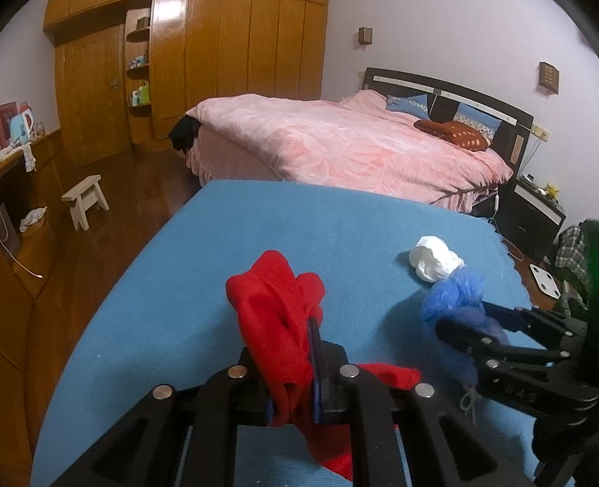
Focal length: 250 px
- the surface at (187, 352) z-depth: 17.7 cm
- sensor-to-surface at (146, 240) distance: 111.3 cm
- depth margin the surface at (149, 149) over the surface at (336, 445): 228.6 cm
